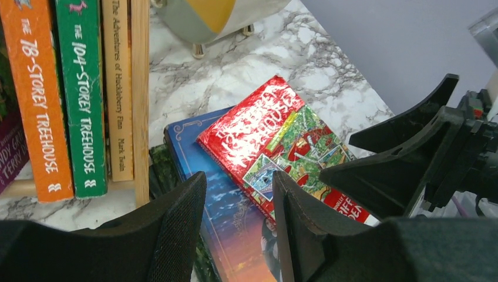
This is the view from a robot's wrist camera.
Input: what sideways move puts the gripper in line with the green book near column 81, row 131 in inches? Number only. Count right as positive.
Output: -4.7
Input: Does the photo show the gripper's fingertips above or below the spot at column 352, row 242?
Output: above
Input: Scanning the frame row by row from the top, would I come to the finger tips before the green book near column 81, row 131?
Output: no
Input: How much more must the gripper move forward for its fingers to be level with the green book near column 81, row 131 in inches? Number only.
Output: 1.8
